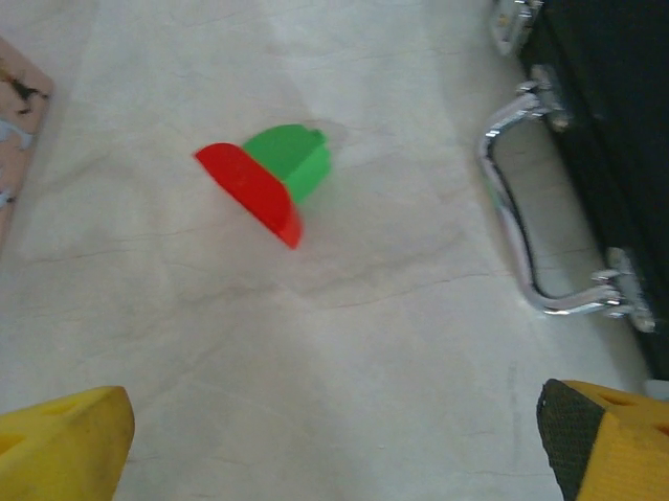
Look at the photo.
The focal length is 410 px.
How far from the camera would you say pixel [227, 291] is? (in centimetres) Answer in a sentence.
From the viewpoint of this photo, pixel [227, 291] is 21.8 cm away.
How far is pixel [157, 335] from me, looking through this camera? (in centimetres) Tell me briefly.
Pixel [157, 335] appears at a camera distance of 21.6 cm.
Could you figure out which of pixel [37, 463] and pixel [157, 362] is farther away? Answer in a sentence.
When pixel [37, 463] and pixel [157, 362] are compared by camera distance, the farther is pixel [157, 362].
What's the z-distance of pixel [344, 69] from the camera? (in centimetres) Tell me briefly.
Pixel [344, 69] lies at roughly 24.7 cm from the camera.
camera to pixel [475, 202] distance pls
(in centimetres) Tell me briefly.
The scene depth at pixel [475, 202] is 21.6 cm.
